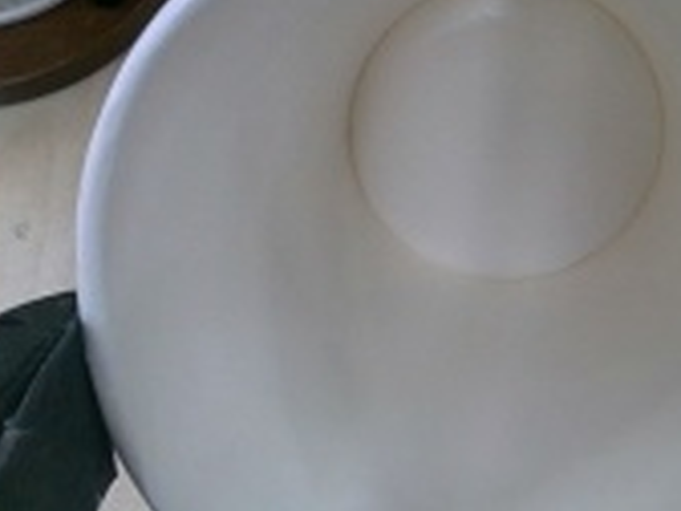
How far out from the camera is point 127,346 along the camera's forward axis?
90mm

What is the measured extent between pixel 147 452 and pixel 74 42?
13.4cm

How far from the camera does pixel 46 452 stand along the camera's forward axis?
79mm

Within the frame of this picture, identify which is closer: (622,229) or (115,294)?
(115,294)

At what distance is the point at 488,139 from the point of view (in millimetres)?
137

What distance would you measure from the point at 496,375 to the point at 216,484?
4.8cm

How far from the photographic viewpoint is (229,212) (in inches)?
4.10

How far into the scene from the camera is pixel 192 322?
98 millimetres

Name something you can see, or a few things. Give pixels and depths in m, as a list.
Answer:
- cup [480,285]: 0.146 m

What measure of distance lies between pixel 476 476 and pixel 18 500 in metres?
0.054

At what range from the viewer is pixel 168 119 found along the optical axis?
8.6 centimetres

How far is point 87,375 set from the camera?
0.293ft

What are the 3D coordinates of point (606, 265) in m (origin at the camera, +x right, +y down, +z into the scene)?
(0.042, 0.002, 0.139)

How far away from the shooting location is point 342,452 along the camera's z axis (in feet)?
0.345

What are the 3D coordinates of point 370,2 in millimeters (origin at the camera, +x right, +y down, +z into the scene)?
(3, -29, 101)

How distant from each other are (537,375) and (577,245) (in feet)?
0.106

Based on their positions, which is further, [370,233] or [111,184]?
[370,233]

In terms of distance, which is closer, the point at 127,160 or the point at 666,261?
the point at 127,160
